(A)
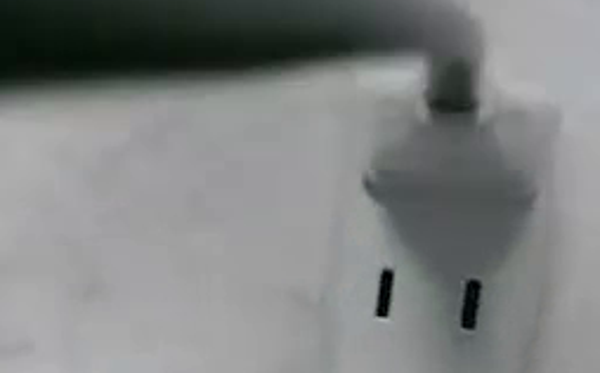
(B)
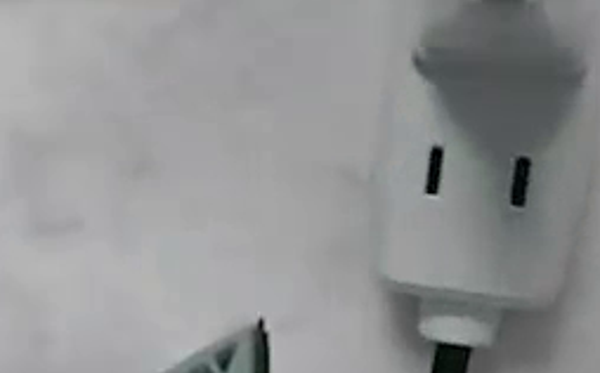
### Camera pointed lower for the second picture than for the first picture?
yes

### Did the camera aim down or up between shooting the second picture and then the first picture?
up

